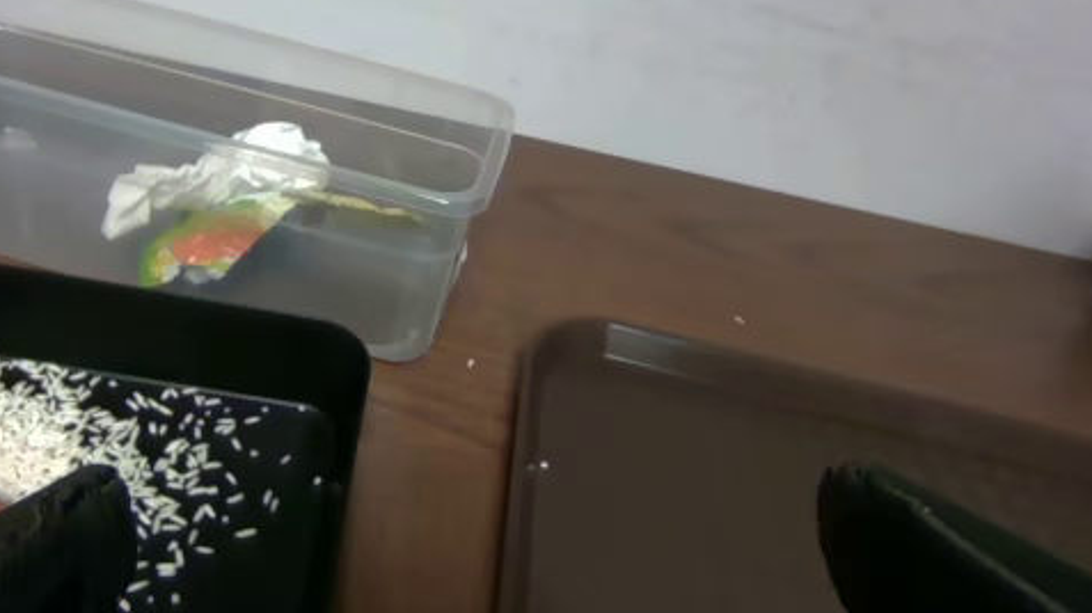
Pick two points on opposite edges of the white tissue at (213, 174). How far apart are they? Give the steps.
Actual size ≈ 10.8 cm
Edge pixels: (108, 201), (319, 148)
Size in pixels = √((319 - 108)² + (201 - 148)²) = 218 px
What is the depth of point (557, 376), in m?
0.371
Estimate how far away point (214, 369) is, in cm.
30.8
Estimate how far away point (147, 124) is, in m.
0.300
